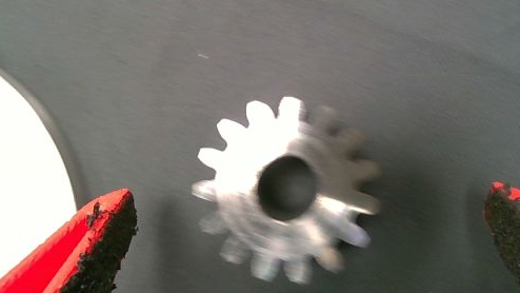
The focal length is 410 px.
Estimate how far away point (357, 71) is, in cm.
12.2
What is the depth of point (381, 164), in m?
0.119
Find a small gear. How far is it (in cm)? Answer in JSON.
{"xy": [273, 138], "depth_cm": 10.6}
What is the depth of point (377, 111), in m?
0.121
